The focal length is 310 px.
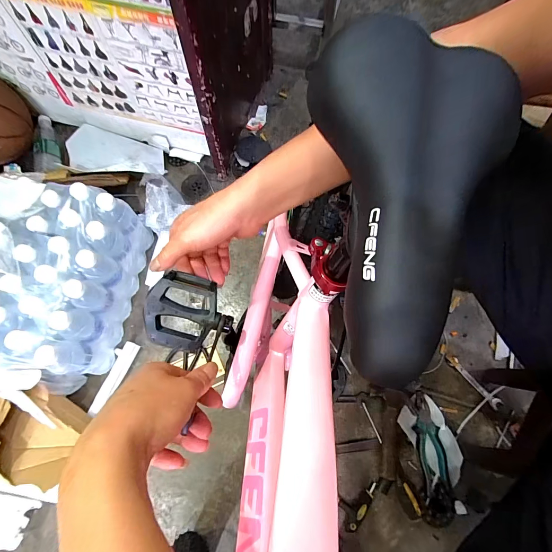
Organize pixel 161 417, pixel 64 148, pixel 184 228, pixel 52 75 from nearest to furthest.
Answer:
1. pixel 161 417
2. pixel 184 228
3. pixel 52 75
4. pixel 64 148

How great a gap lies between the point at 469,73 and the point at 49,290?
66.4cm

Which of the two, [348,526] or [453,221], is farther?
[348,526]

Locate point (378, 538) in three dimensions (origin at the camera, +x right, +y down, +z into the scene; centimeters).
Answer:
(20.4, 52.4, 62.5)

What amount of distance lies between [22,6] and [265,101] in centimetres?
63.4

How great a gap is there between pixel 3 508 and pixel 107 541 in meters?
0.704

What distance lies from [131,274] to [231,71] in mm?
562

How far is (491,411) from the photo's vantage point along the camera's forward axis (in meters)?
0.702

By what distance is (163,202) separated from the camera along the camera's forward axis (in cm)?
73.6

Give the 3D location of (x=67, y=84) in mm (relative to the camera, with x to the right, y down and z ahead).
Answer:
(-517, -476, 748)

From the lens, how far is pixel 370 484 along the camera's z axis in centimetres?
64.9

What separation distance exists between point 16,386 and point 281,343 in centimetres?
53.2

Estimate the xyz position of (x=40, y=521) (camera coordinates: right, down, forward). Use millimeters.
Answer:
(-481, 499, 618)

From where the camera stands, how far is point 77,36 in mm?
613

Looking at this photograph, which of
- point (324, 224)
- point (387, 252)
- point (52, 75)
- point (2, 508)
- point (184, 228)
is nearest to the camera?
point (387, 252)

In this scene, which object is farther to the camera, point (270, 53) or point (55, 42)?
point (270, 53)

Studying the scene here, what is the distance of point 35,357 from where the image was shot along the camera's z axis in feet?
1.718

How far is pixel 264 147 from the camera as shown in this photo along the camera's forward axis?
91.8 centimetres

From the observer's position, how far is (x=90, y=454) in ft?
0.587

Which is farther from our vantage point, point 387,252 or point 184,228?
point 184,228

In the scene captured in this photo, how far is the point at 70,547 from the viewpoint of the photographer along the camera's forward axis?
5.88 inches

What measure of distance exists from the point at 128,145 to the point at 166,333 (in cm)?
72.8

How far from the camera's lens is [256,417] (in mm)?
379
